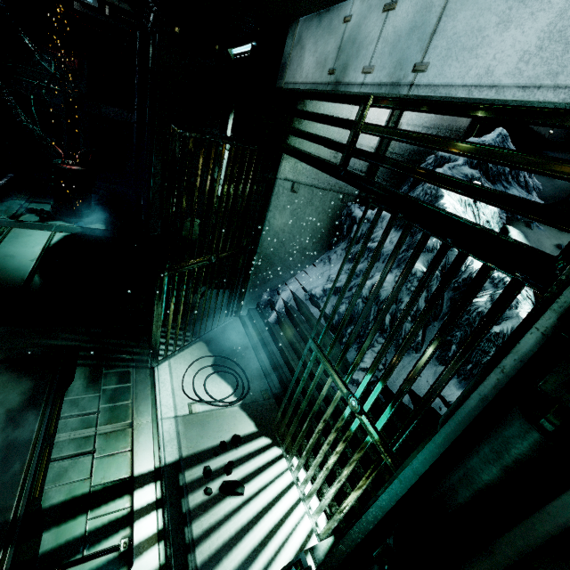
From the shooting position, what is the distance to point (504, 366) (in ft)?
3.60

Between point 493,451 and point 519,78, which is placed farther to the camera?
point 519,78

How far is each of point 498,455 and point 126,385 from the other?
3.76 meters

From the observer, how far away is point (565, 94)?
1173mm

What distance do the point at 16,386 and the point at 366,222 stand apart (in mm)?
5084

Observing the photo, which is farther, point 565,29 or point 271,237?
point 271,237

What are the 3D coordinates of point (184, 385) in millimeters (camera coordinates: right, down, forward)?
(-1332, 1332, 3789)

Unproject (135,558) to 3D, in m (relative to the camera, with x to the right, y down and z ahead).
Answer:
(-1.20, 2.20, 2.29)

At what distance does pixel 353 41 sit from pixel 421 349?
311cm

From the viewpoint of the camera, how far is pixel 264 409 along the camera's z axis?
12.5ft

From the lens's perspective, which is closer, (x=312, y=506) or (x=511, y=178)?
(x=312, y=506)

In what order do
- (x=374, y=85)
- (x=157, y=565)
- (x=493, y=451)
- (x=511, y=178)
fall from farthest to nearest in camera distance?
1. (x=511, y=178)
2. (x=157, y=565)
3. (x=374, y=85)
4. (x=493, y=451)

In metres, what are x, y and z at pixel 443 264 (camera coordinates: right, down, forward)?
(1.85, -0.24, 3.32)

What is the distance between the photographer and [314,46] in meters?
2.82

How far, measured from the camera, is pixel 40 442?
2.77m

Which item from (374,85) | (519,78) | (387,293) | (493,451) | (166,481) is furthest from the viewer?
(387,293)

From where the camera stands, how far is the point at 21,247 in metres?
5.32

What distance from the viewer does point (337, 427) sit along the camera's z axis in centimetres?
250

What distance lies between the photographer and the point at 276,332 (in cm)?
475

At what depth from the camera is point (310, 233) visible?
502cm

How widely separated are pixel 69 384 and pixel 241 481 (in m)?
2.28

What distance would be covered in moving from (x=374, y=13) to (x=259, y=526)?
4.44 meters

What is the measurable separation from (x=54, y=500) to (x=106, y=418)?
794mm
